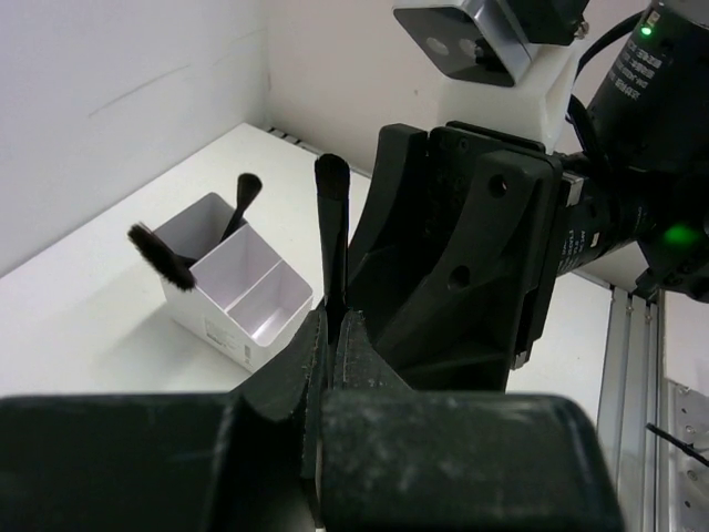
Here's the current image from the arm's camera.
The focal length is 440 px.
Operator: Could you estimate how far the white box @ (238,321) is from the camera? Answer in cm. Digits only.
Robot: 45.9
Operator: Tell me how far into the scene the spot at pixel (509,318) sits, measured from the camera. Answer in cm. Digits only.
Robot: 16.9
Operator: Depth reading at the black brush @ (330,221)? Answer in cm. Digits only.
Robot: 12.0
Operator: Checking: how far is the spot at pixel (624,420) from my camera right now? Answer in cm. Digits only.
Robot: 52.4
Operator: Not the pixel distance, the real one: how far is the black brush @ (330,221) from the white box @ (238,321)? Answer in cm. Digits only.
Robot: 36.6
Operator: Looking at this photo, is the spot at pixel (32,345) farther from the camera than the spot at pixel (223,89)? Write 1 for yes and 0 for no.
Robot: 0
